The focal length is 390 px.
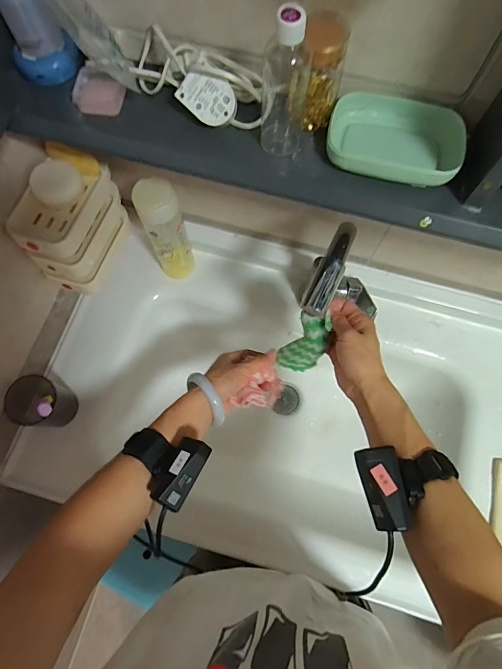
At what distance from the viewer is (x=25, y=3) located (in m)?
0.363

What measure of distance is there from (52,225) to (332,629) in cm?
57.6

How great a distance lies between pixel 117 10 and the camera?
387 millimetres

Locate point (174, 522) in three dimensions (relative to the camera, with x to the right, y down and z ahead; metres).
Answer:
(-0.144, 0.353, 0.732)

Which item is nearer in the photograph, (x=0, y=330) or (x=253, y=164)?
(x=253, y=164)

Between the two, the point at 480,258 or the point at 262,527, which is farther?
the point at 262,527

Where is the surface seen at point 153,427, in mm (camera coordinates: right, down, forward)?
(-110, 105, 440)

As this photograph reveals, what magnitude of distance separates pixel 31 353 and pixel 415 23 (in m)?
0.613

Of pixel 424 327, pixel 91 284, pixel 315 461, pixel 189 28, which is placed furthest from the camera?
pixel 315 461

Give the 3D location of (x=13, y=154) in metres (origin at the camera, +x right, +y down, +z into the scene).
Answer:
(-0.290, -0.219, 0.476)

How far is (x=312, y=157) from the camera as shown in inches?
15.13

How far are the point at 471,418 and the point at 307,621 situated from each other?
41.7cm

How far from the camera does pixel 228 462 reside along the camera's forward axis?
30.61 inches

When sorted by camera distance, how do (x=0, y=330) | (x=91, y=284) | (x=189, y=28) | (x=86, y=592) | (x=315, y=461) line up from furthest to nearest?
(x=315, y=461)
(x=91, y=284)
(x=0, y=330)
(x=189, y=28)
(x=86, y=592)

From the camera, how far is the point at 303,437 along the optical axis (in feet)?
2.574

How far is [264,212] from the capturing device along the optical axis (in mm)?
632

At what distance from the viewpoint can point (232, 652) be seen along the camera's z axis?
33.2cm

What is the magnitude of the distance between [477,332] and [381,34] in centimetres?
50.9

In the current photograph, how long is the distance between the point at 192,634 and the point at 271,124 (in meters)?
0.506

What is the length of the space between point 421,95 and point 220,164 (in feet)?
0.678

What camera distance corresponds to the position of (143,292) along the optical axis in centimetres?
69.2

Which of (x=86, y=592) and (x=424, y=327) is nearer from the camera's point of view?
(x=86, y=592)

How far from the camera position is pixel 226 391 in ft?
1.607
